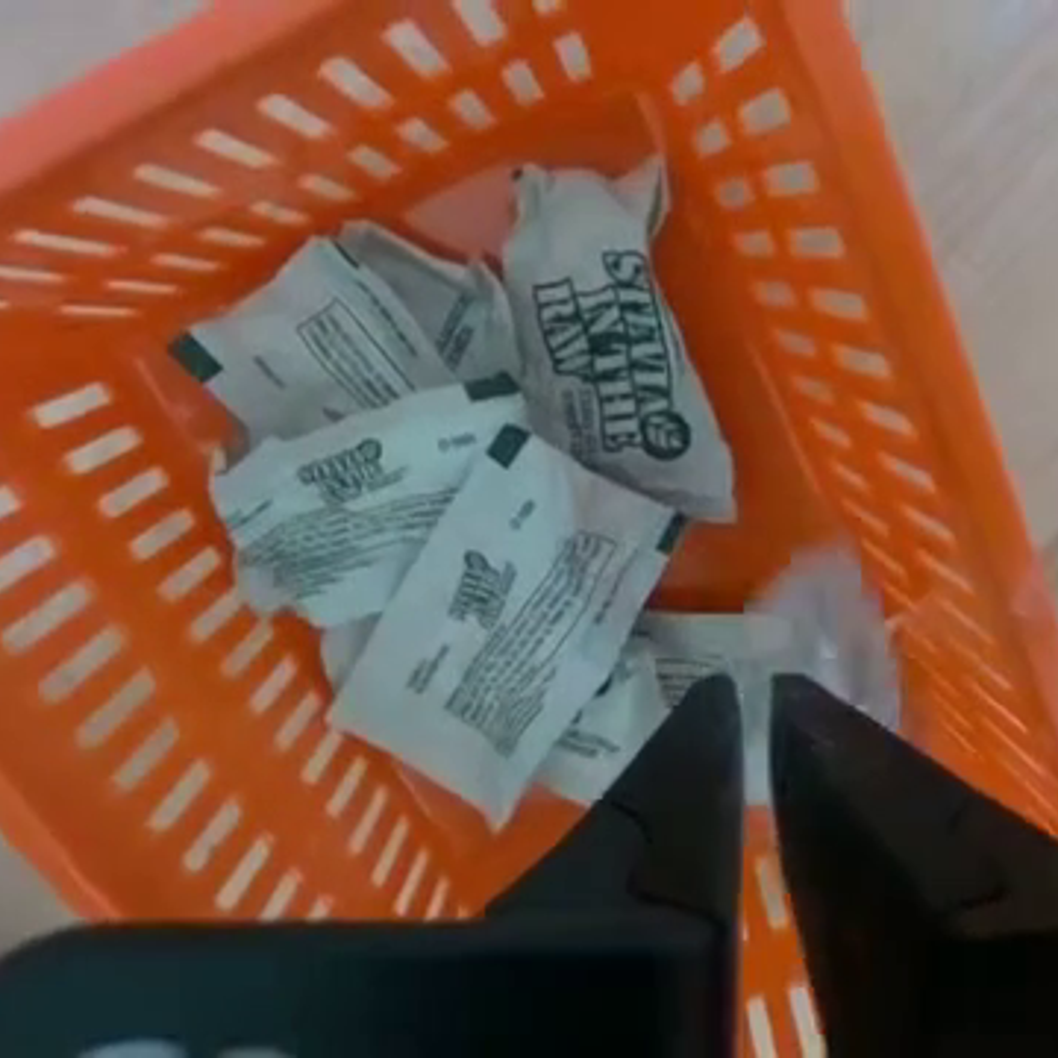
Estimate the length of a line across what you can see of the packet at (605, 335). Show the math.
True span ≈ 4.6 cm
Opposite edges: (566, 171), (643, 491)
Span in pixels = sqrt((643 - 566)^2 + (491 - 171)^2) = 329 px
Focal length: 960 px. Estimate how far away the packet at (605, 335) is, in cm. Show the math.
Depth = focal length * true span / span in pixels = 960 * 4.6 / 329 = 13.4 cm
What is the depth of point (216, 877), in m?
0.13
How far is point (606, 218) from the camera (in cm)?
12.9
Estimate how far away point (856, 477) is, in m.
0.13
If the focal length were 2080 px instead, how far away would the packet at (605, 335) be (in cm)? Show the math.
Depth = focal length * true span / span in pixels = 2080 * 4.6 / 329 = 29.1 cm
